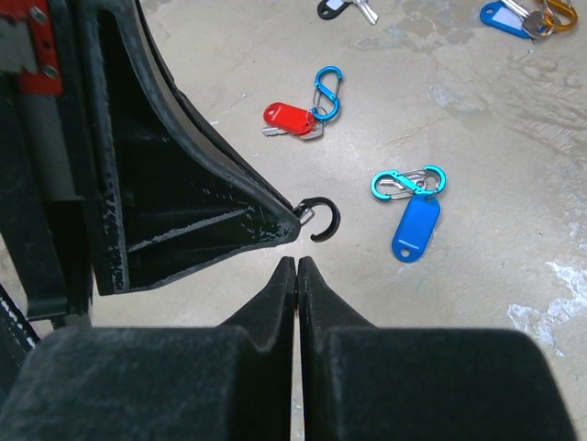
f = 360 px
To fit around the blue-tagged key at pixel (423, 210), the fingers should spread two centimetres.
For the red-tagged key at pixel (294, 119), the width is two centimetres.
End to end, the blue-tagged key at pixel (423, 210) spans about five centimetres.
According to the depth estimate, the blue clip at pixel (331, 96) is twenty-nine centimetres from the camera.
